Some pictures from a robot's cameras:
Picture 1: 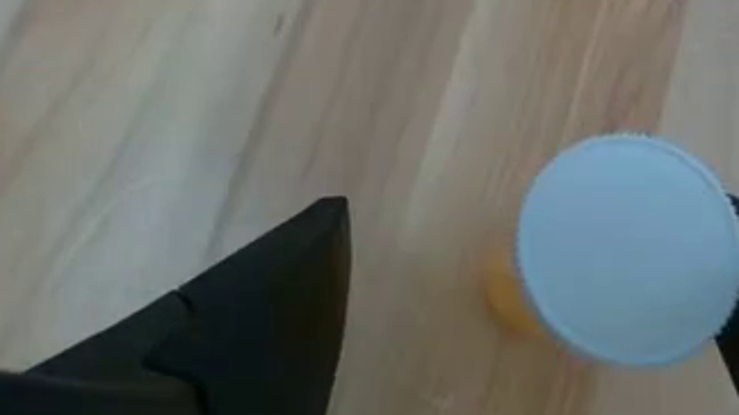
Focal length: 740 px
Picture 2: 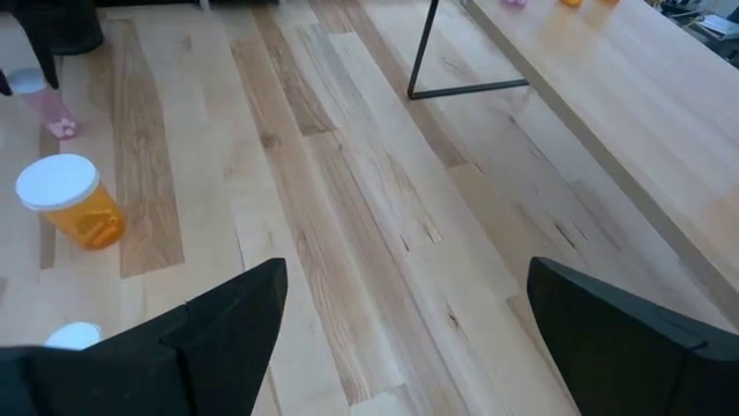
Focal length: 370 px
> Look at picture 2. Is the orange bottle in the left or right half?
left
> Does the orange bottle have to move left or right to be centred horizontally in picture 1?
left
